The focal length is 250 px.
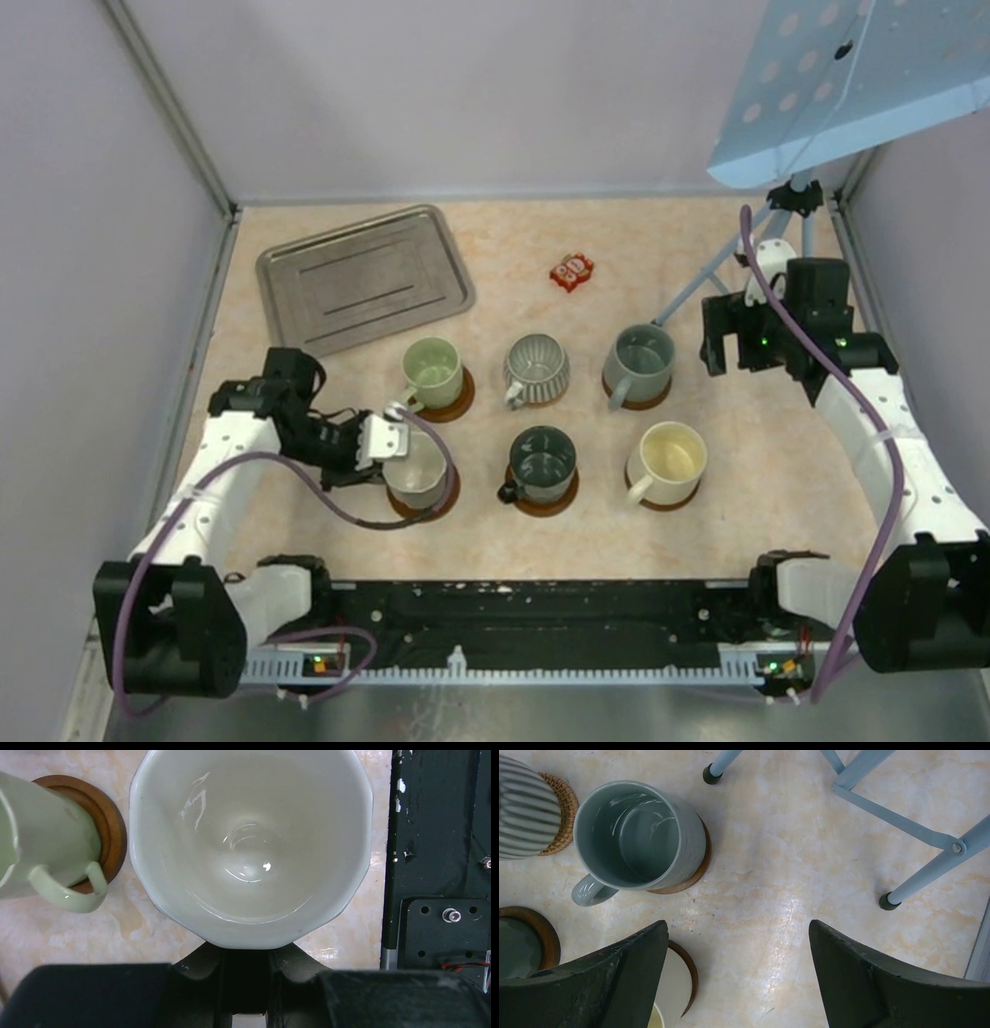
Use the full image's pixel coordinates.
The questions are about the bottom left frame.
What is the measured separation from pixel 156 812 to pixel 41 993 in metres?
0.082

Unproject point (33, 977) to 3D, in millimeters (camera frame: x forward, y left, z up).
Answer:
(33, 29, -12)

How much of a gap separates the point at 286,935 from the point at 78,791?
0.237m

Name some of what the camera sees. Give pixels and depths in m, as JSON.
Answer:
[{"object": "pale green cup", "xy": [41, 843], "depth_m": 0.156}, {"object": "black base rail", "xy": [440, 865], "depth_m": 0.221}]

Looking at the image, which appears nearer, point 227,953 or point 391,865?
point 227,953

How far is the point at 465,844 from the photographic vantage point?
0.217 m

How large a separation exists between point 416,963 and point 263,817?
0.201 m

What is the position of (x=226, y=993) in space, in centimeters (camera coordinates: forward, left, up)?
(10.4, 1.0, -4.3)

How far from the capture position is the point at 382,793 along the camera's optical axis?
21.8cm

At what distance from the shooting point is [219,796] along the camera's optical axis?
12.4 cm

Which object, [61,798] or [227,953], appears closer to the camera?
[227,953]

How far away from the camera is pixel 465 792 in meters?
0.212

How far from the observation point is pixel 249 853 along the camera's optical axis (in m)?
0.146

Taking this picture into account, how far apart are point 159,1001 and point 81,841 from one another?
0.669 ft

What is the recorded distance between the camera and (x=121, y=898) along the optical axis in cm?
24.1

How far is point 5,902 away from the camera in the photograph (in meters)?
0.248

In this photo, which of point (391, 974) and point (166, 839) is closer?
point (391, 974)

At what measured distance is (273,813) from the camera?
13.3 centimetres
